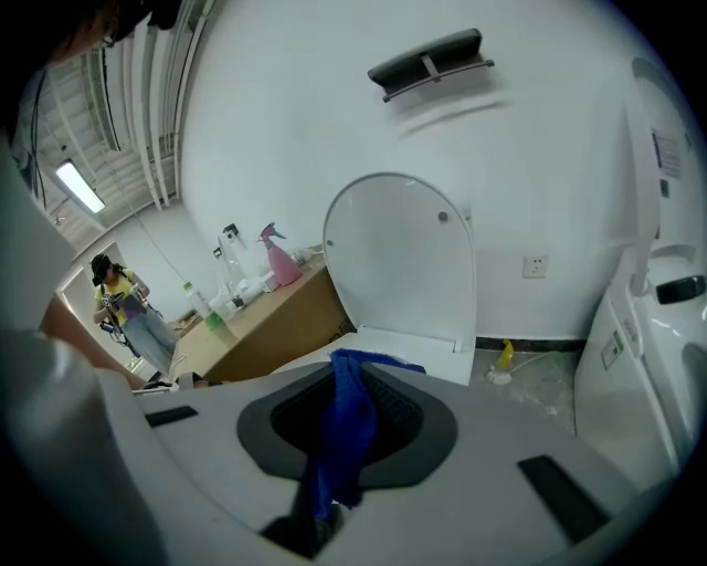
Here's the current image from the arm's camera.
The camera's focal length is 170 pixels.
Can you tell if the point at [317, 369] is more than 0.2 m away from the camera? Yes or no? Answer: No.
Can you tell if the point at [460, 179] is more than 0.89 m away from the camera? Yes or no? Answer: No.
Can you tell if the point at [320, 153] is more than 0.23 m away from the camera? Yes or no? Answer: Yes.
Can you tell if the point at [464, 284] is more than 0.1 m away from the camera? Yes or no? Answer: Yes.
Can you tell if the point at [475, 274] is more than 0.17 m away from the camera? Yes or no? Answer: Yes.
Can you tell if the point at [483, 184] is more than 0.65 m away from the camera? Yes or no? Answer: No.
